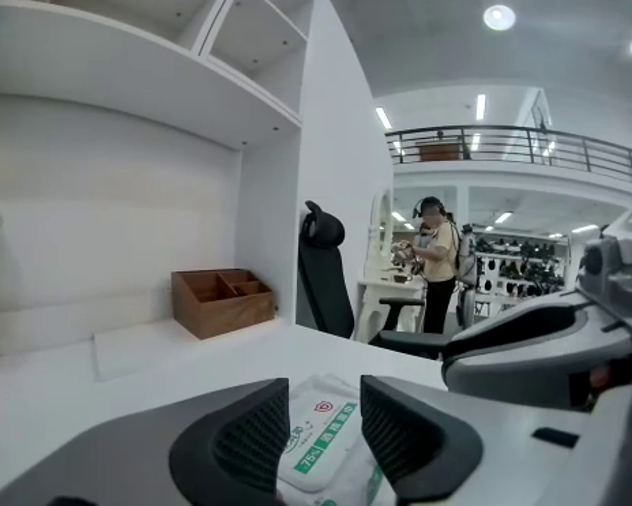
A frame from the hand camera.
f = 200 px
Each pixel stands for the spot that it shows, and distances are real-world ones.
How far do you reckon pixel 456,149 is from pixel 294,292? Reply in plain English. Roughly 5117mm in a straight line.
How far do you reckon pixel 211,182 is from pixel 489,302? Reply in plain English. Roughly 4708mm in a straight line.
How far do you reckon pixel 518,292 is from pixel 184,298? Reply in plain English. Roughly 5153mm in a straight line.
how far away is pixel 518,292 from the camera in this shot
Reply in plain English. Close to 3042mm.
Looking at this photo, would you say pixel 211,182 is nearer to the camera than pixel 489,302? Write 1 for yes and 0 for no. 1
Of pixel 456,149 and pixel 294,292, which has the smaller depth? Reply in plain English. Closer: pixel 294,292
closer to camera: pixel 154,345 or pixel 184,298? Reply in plain English. That would be pixel 154,345.
